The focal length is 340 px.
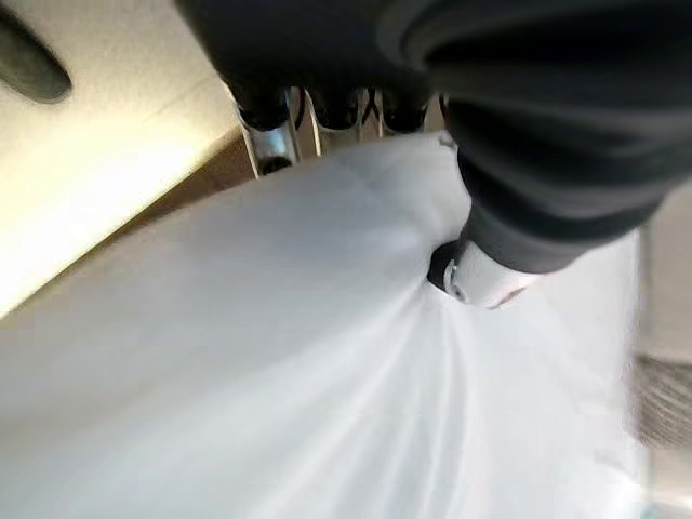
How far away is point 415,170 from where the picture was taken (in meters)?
0.133

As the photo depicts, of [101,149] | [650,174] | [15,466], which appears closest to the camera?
[650,174]

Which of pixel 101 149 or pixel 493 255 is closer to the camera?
pixel 493 255

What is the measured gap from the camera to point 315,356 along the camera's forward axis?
0.105 metres

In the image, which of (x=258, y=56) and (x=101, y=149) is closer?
(x=258, y=56)

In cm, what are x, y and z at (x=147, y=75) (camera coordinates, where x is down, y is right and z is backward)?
(-37.2, -37.6, -61.9)

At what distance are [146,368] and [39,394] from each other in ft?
0.079

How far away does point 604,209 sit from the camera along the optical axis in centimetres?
6.1

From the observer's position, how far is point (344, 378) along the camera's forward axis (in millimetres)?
109

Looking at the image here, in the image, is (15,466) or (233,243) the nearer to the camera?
(15,466)

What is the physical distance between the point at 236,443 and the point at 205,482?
0.011 m

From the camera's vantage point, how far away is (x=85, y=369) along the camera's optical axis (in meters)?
0.088

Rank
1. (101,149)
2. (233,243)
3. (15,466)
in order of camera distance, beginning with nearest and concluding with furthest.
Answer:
(15,466) < (233,243) < (101,149)

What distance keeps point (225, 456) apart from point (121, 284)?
0.058m

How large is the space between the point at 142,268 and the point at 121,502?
61 millimetres

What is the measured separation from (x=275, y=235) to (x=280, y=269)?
0.012 metres

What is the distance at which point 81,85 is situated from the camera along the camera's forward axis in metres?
0.577

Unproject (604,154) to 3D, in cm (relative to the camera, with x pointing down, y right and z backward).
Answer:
(-1.9, 3.9, -5.2)

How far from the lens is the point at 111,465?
78mm

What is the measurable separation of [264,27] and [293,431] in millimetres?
103

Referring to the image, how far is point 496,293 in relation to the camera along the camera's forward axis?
0.100m

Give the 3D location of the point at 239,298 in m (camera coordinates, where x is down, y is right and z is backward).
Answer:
(0.006, -0.035, -0.104)

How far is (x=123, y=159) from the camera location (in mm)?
657
